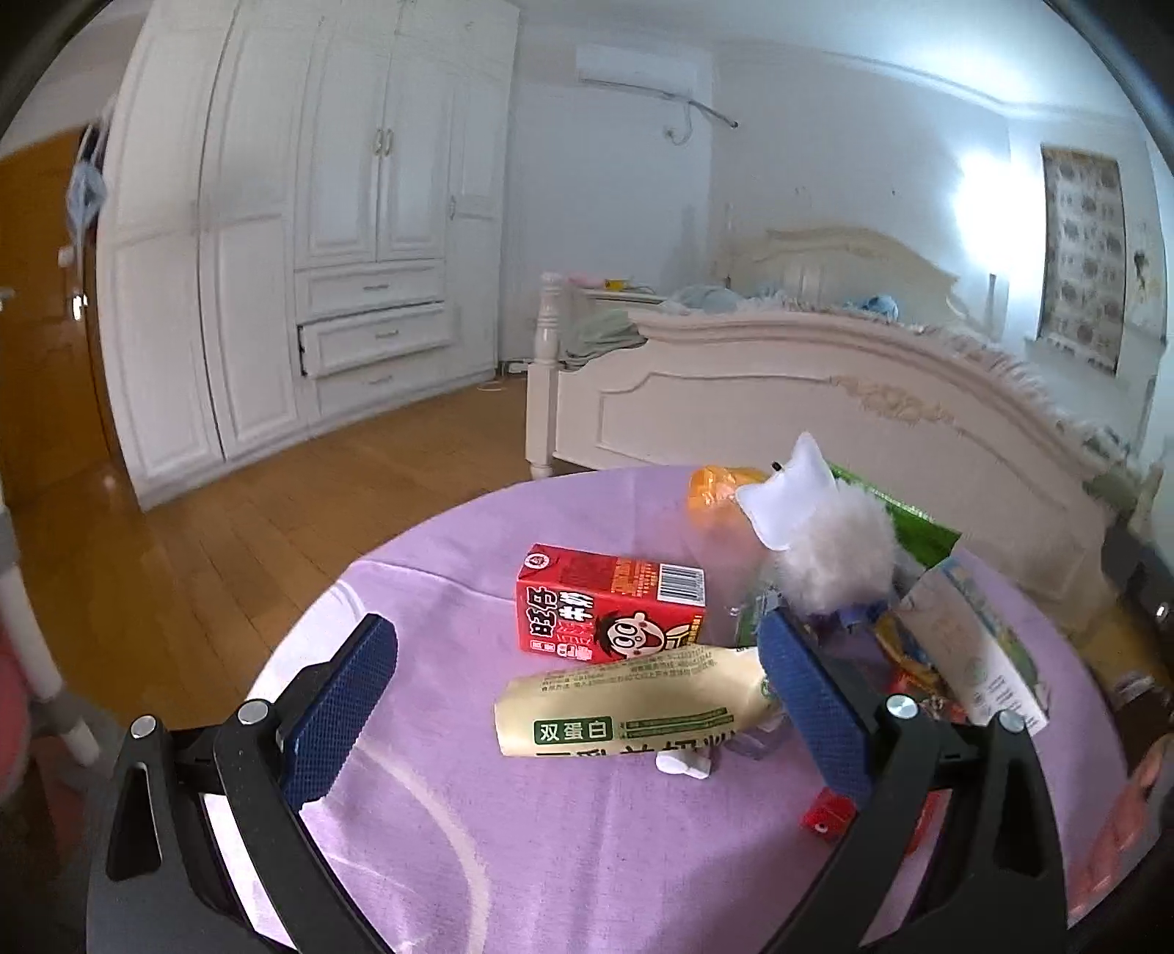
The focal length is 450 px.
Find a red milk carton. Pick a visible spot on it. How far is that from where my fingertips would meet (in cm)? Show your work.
Where the fingertips would meet: pixel (575, 607), depth ≈ 13.1 cm
Red milk carton: pixel (609, 609), depth ≈ 21.1 cm
Ahead = object depth - fingertip depth = 21.1 - 13.1 = 8.0 cm
Right of the fingertips ≈ 1.6 cm
Down from the fingertips ≈ 2.3 cm
Total distance = √(ahead² + right² + down²) = √(8.0² + 1.6² + 2.3²) = 8.5 cm
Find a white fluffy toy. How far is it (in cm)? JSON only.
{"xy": [828, 542], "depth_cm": 20.8}
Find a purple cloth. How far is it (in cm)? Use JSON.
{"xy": [454, 822], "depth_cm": 14.4}
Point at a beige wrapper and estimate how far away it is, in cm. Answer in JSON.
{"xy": [631, 705], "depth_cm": 17.6}
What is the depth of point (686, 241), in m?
2.786
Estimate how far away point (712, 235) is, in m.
2.748
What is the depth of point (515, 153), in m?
2.252
